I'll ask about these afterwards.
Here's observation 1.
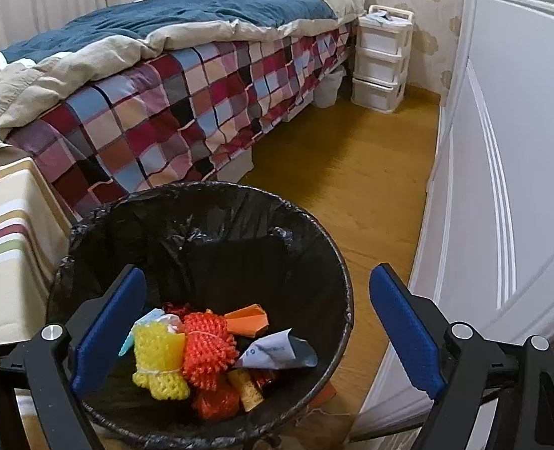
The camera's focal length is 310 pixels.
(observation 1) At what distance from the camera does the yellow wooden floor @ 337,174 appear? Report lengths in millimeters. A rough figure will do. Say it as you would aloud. one thousand two hundred thirty-five millimetres
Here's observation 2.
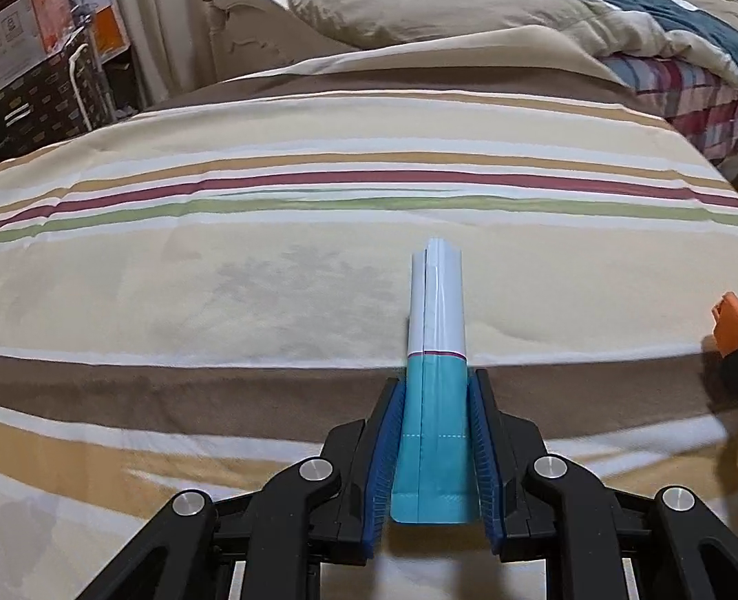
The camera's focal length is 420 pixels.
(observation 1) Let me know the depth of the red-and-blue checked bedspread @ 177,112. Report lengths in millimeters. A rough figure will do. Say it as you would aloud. six hundred twenty millimetres
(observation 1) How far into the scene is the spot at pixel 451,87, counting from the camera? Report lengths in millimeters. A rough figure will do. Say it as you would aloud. one thousand four hundred fifty-one millimetres
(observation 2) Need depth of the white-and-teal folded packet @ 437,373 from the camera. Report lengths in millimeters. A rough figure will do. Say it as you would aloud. one hundred eighteen millimetres
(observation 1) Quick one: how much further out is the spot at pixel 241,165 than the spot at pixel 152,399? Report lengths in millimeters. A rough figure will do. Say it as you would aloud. nine hundred thirty-one millimetres
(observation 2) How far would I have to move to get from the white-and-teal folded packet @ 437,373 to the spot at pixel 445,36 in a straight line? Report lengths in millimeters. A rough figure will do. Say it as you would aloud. three hundred ninety-three millimetres
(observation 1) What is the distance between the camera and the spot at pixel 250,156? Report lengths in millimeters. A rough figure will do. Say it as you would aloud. one thousand two hundred eleven millimetres
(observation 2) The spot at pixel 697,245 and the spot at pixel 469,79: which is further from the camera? the spot at pixel 469,79
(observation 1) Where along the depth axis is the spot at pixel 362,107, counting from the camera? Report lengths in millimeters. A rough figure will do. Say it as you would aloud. one thousand six hundred forty-two millimetres
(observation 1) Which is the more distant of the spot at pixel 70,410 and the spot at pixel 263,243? the spot at pixel 263,243
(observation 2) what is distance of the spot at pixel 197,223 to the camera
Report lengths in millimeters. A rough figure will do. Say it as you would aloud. two hundred nine millimetres
